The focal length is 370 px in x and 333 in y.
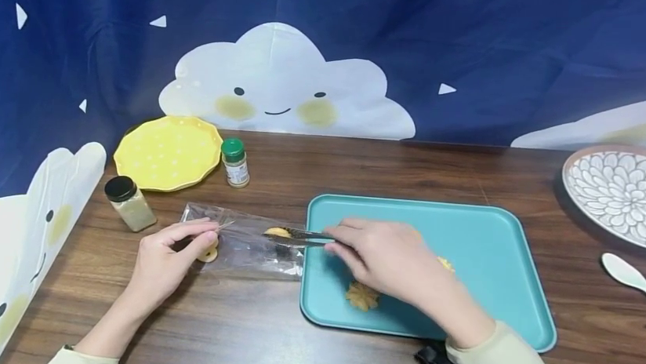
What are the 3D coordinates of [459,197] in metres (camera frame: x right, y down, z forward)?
(0.214, 0.026, 0.647)

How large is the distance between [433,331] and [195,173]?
1.427ft

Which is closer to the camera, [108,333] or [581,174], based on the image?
[108,333]

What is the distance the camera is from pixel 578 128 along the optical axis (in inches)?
27.94

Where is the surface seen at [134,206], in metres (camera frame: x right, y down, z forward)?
(-0.280, 0.040, 0.520)

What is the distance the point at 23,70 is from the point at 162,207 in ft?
1.04

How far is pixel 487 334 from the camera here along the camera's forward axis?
0.39m

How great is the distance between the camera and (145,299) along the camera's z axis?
43.6 cm

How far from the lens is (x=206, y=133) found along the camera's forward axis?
2.229 feet

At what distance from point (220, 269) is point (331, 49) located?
0.39 m

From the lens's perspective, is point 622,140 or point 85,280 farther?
point 622,140

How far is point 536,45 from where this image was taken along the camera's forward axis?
0.52 meters

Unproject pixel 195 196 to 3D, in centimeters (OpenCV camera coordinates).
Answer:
(-21.8, 2.9, 61.7)

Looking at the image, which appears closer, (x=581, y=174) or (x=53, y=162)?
(x=53, y=162)

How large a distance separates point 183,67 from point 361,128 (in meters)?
0.33

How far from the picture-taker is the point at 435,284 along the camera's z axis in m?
0.40

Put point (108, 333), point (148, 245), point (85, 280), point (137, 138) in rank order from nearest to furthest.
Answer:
point (108, 333), point (148, 245), point (85, 280), point (137, 138)

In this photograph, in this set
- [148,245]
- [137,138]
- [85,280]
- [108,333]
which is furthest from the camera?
[137,138]

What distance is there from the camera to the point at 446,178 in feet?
2.20

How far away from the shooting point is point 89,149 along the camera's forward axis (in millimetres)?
565

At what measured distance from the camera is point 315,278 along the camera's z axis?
53.2 centimetres

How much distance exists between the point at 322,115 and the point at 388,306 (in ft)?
1.16

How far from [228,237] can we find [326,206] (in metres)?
0.17
